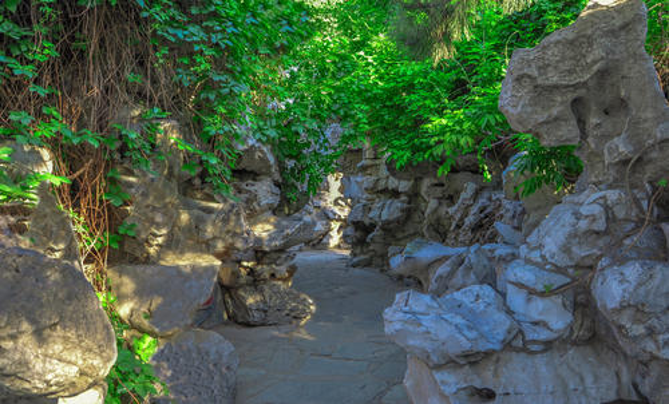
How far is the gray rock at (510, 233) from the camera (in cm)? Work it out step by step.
Endpoints: (493, 224), (522, 243)
Physical size ≈ 41.8 cm
Apparent size = √((522 − 493)² + (243 − 224)²) = 35 px
Focal length ≈ 440 px
Distance from the camera = focal length × physical size ÷ apparent size = 440 × 41.8 ÷ 35 = 525.5 cm
